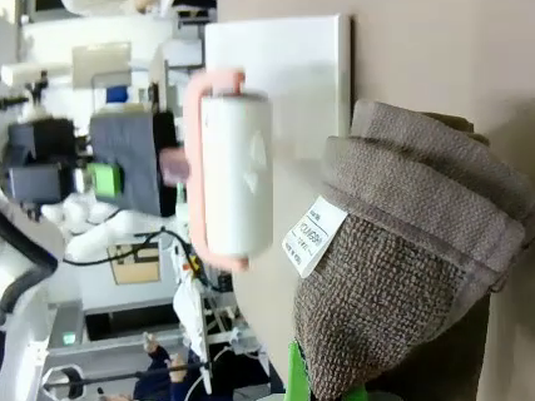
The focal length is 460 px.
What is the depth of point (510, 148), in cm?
18.4
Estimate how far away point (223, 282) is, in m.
2.148
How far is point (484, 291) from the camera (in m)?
0.110
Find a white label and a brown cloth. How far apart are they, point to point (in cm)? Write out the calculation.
White label: at (306, 241), depth ≈ 12.4 cm
Brown cloth: at (437, 228), depth ≈ 10.7 cm
Difference in the image plane ≈ 3.2 cm
Depth difference = 12.4 - 10.7 = 1.7 cm
Total distance = sqrt(difference in the image plane^2 + depth difference^2) = sqrt(3.2^2 + 1.7^2) = 3.6 cm
